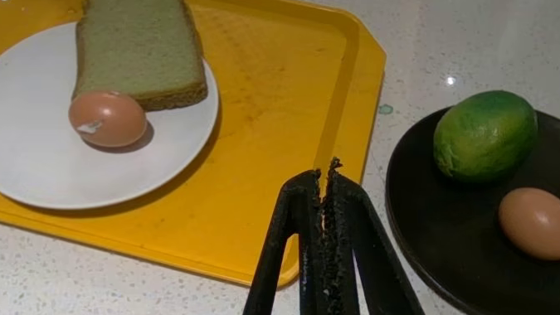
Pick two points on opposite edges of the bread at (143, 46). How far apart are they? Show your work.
True size ≈ 10.4 cm
Edges: (77, 46), (200, 46)
Apparent size = 200 − 77 = 123 px
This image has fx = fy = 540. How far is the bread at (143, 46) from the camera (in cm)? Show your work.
Distance from the camera = focal length × true size / apparent size = 540 × 10.4 / 123 = 45.7 cm
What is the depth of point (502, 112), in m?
0.38
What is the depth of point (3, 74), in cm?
44.5
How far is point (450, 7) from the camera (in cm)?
53.8
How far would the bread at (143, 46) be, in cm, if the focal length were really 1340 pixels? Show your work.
Distance from the camera = focal length × true size / apparent size = 1340 × 10.4 / 123 = 113.3 cm
